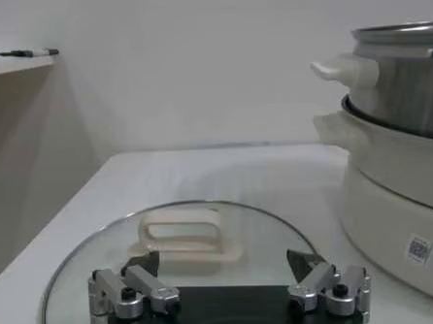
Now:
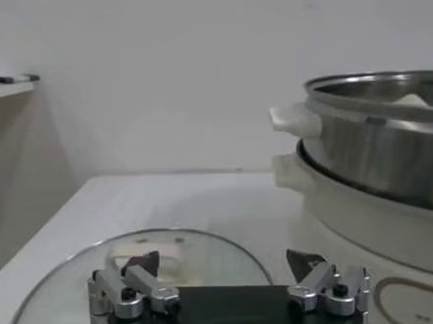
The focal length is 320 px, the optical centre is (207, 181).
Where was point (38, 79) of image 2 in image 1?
[57, 53]
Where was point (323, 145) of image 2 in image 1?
[379, 93]
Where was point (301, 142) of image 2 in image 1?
[347, 99]
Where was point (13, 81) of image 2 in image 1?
[32, 54]
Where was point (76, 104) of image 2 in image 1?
[96, 78]
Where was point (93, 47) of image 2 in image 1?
[112, 15]
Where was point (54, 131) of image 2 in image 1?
[76, 107]
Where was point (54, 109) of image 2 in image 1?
[75, 84]
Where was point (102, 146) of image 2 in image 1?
[124, 122]
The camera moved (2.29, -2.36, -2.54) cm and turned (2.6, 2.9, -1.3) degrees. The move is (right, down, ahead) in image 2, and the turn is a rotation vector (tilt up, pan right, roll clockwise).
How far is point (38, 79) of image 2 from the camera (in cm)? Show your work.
In image 1: (57, 53)
Lens distortion: small
With the camera's turn undone = (57, 53) rotated by (-2.6, -2.9, 1.3) degrees = (42, 63)
Parallax in y = 63 - 79 = -16 px
Pixels from centre = 63 - 181 = -118 px
Depth = (focal length * move down - pixels from centre * move ahead) / parallax = (320 * (-2.36) - (-118) * (-2.54)) / (-16) = (-755.2 - 299.72) / (-16) = -1054.92 / (-16) = 65.9 cm
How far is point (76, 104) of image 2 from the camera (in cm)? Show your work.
In image 1: (96, 78)
Lens distortion: small
With the camera's turn undone = (96, 78) rotated by (-2.6, -2.9, 1.3) degrees = (81, 89)
Parallax in y = 89 - 104 = -15 px
Pixels from centre = 89 - 181 = -92 px
Depth = (focal length * move down - pixels from centre * move ahead) / parallax = (320 * (-2.36) - (-92) * (-2.54)) / (-15) = (-755.2 - 233.68) / (-15) = -988.88 / (-15) = 65.9 cm
